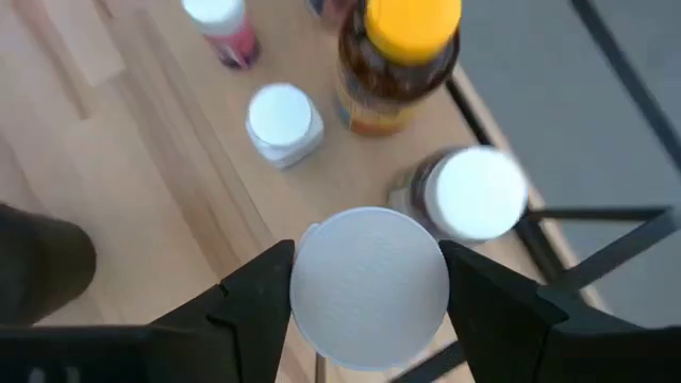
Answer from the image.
[INFO] hand-cam up/down offset from the gripper's centerline to the yellow-capped bottle at (394, 64) (cm; positive means down): -5.5
[INFO] the white-capped neighbour at (472, 194) L/R of the fingertips: right
[INFO] forward gripper travel left to the yellow-capped bottle at (394, 64) (cm): 10.3
[INFO] TCP lateral offset to the yellow-capped bottle at (394, 64) (cm; count left as positive): -1.9
[INFO] the white-capped neighbour at (472, 194) offset from fingertips along pointing direction (cm): 7.8
